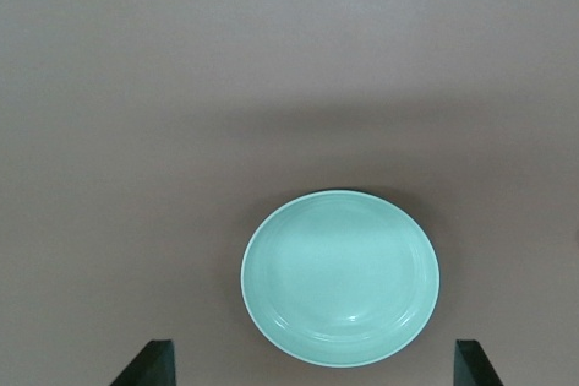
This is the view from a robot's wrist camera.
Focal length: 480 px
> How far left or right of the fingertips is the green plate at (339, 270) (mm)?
Right: 4 millimetres
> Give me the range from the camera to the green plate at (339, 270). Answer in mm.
494 millimetres
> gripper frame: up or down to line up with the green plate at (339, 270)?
Down
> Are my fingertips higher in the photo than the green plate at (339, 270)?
No
